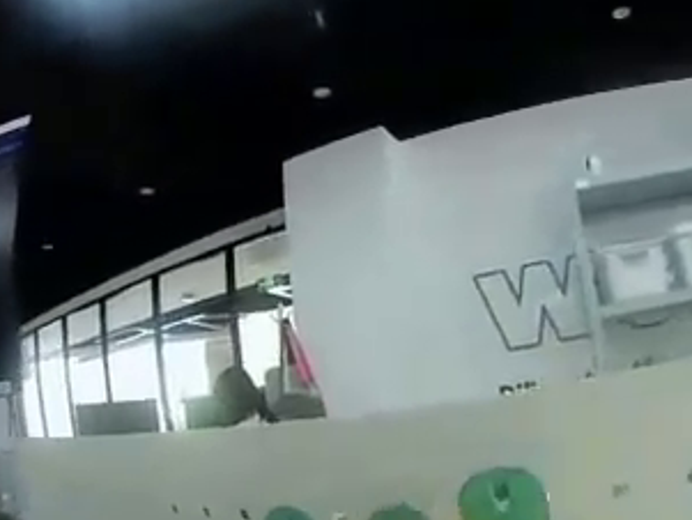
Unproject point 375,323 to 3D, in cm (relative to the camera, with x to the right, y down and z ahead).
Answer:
(16.6, 35.2, 271.8)

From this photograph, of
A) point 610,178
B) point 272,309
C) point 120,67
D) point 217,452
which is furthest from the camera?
point 272,309

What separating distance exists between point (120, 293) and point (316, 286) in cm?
308.5

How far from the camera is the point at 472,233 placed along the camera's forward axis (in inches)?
104.36

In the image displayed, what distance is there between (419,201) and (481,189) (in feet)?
1.239

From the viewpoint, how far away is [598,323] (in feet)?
5.766

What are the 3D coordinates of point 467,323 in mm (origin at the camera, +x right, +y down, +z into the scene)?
(662, 346, 2576)

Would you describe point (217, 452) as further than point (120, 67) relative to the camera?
No

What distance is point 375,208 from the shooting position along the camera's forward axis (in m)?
2.828

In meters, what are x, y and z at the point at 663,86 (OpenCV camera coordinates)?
(1.737, -1.074, 2.247)

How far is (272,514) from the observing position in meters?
0.184

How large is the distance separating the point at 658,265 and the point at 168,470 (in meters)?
1.992

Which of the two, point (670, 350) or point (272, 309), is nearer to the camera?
point (670, 350)

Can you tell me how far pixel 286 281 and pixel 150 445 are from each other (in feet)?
11.945

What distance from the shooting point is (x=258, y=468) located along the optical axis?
189mm

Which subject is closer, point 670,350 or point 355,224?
point 670,350

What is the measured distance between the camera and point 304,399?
2.673m

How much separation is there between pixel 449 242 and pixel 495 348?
0.651 metres

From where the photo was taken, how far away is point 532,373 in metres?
2.365

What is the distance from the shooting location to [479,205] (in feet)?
8.730

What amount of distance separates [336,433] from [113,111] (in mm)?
3032

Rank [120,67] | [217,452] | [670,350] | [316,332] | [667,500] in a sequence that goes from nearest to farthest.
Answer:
[667,500]
[217,452]
[670,350]
[120,67]
[316,332]

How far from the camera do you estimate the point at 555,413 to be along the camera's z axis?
0.137 meters
